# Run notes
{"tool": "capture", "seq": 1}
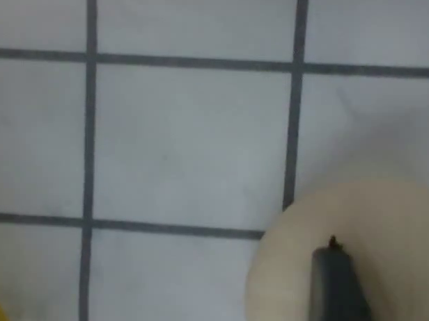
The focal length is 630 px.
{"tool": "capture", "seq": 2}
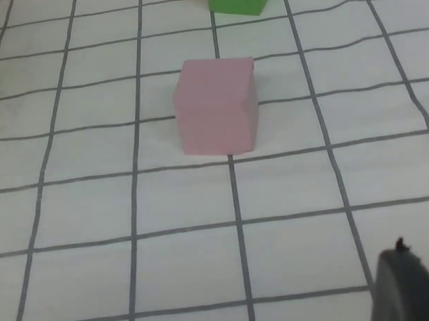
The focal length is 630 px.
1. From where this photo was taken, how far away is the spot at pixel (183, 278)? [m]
0.278 m.
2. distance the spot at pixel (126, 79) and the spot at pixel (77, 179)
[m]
0.083 m.
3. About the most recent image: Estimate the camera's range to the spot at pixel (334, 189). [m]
0.301 m.
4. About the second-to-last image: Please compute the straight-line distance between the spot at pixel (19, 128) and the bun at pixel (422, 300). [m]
0.106 m.
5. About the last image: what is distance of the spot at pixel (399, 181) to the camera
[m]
0.299 m.
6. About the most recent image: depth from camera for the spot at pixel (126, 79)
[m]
0.384 m.
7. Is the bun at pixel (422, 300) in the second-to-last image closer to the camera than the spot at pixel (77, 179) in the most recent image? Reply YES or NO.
YES.
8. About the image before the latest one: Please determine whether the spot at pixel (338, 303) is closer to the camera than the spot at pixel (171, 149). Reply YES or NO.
YES.
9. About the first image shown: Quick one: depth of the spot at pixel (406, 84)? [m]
0.155 m.
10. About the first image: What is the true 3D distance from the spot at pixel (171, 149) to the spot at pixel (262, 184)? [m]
0.025 m.
